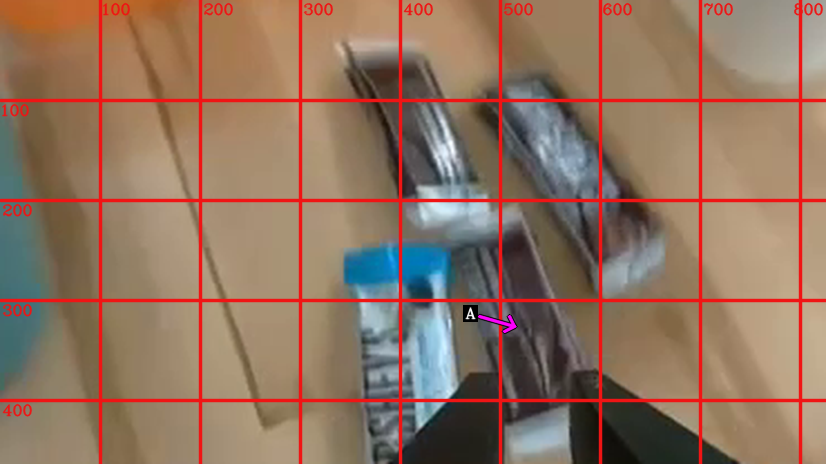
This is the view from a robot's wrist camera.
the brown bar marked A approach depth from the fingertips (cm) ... 10.0
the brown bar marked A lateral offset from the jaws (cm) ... 0.2 left
